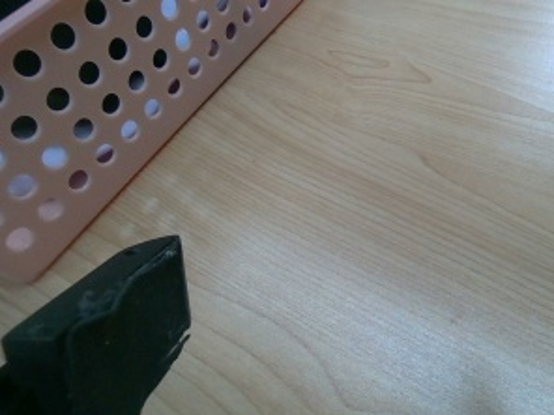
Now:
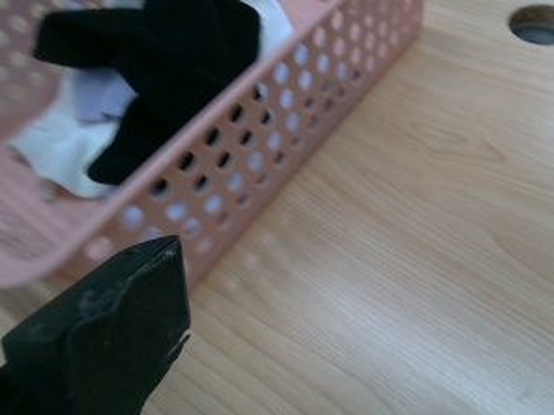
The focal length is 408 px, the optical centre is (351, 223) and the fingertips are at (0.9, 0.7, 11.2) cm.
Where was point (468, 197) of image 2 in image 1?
[391, 119]
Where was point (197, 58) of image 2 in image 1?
out of view
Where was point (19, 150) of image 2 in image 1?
out of view
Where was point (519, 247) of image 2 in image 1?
[447, 165]
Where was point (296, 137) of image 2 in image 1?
[198, 74]
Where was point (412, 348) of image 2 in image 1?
[335, 281]
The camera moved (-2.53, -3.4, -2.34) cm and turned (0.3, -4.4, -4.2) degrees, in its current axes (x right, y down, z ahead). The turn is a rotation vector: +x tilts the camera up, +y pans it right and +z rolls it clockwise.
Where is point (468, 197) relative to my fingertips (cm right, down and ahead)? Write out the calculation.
In image 1: (391, 119)
Lens distortion: small
Without the rotation = (391, 119) rotated by (-0.3, 4.4, 4.2) degrees = (430, 125)
Disparity in y = 125 - 197 = -72 px
Pixels from centre = 125 - 223 = -98 px
Depth = (focal length × move down - pixels from centre × move ahead) / disparity = (408 × (-3.4) - (-98) × (-2.34)) / (-72) = (-1387.2 - 229.32) / (-72) = -1616.52 / (-72) = 22.5 cm
Right of the camera = (x - centre x) × depth / focal length = (468 - 351) × 22.5 / 408 = 6.5 cm
Down from the camera = (y - centre y) × depth / focal length = (197 - 223) × 22.5 / 408 = -1.4 cm
From the fingertips = (right, down, depth) - fingertips = (6.5, -1.4, 22.5) - (0.9, 0.7, 11.2) = (5.6, -2.1, 11.3) cm
Between the fingers? no
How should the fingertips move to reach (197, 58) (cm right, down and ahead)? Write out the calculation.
In image 1: out of view, so can't triangulate
Depth ≈ 22.9 cm
Right of the camera = (x - centre x) × depth / focal length = (197 - 351) × 22.9 / 408 = -8.6 cm
Down from the camera = (y - centre y) × depth / focal length = (58 - 223) × 22.9 / 408 = -9.3 cm
From the fingertips = (right, down, depth) - fingertips = (-8.6, -9.3, 22.9) - (0.9, 0.7, 11.2) = (-9.5, -10.0, 11.7) cm
Between the fingers? no
